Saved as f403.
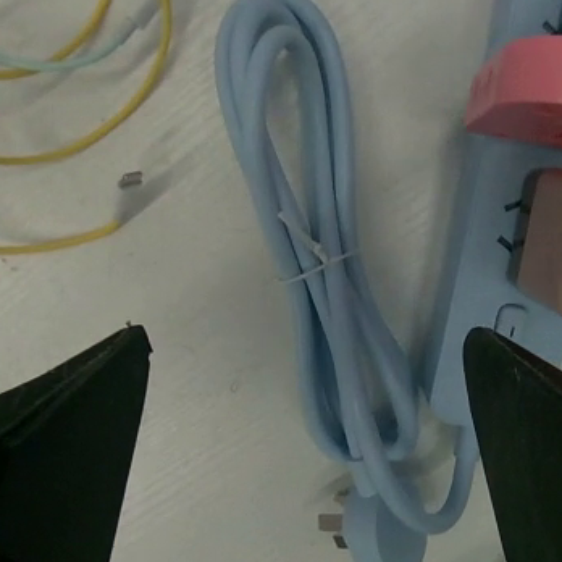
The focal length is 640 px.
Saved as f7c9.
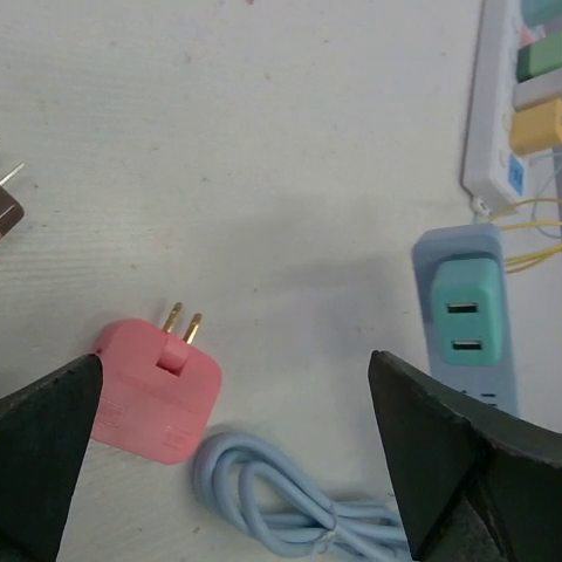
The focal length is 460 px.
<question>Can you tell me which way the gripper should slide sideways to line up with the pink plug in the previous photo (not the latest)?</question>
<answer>right</answer>
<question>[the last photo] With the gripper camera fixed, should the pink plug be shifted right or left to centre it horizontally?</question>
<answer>right</answer>
